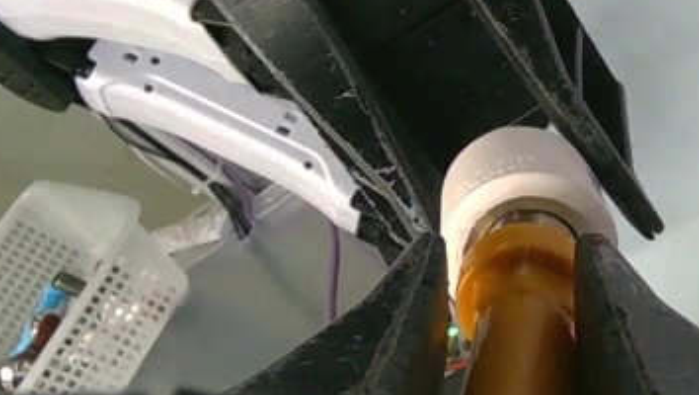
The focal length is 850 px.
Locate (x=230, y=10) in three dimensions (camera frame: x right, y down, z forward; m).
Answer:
(-0.029, -0.048, 0.223)

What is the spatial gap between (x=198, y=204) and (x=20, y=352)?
24.4 centimetres

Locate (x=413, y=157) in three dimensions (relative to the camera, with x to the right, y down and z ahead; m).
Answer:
(0.017, -0.011, 0.224)

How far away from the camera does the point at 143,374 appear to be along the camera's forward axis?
892 mm

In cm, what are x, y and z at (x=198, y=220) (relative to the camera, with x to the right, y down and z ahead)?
(-15.6, 2.3, 96.5)

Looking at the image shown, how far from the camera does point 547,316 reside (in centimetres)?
13.1

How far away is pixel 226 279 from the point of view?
34.91 inches

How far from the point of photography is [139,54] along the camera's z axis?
550 mm

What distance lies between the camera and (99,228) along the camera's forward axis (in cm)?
98.4

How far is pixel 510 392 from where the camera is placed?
0.371ft

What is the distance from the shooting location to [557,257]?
14.4 cm

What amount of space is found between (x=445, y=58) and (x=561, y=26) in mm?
35

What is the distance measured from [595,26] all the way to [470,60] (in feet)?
1.720

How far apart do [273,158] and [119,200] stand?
14.52 inches

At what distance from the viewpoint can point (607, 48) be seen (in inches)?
27.39

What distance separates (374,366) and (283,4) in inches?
5.78

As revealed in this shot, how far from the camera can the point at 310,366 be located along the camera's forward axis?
9.2cm
